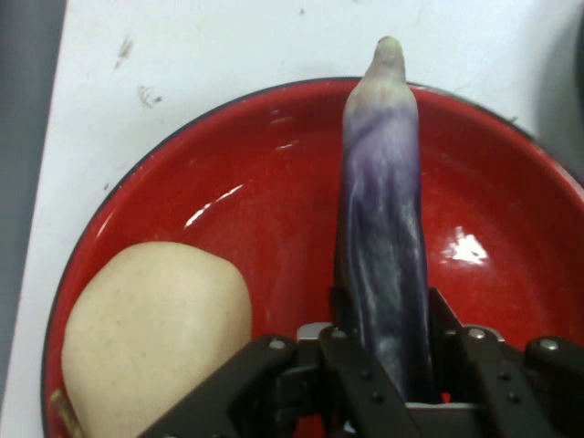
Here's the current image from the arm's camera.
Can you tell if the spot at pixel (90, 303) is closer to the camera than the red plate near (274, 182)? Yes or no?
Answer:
yes
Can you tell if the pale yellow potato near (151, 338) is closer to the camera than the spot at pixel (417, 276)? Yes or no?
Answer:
no
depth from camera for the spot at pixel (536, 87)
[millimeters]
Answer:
280 mm
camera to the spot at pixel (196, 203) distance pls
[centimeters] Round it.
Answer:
28 cm
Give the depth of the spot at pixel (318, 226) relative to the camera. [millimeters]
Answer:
272 mm
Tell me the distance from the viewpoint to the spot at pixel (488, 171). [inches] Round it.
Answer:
10 in
